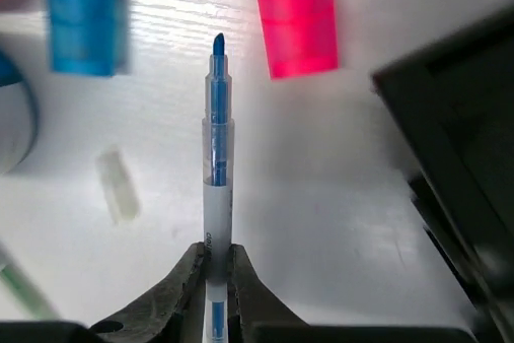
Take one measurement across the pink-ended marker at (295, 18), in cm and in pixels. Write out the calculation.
True span ≈ 2.7 cm
Opposite edges: (260, 21), (336, 15)
Span in pixels = sqrt((336 - 260)^2 + (21 - 15)^2) = 76 px
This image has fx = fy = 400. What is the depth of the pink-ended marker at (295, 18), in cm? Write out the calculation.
Distance from the camera = focal length * true span / span in pixels = 400 * 2.7 / 76 = 14.2 cm
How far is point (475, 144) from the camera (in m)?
0.114
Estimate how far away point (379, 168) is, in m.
0.173
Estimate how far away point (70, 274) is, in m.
0.214
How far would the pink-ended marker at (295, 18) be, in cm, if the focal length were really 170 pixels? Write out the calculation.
Distance from the camera = focal length * true span / span in pixels = 170 * 2.7 / 76 = 6.0 cm
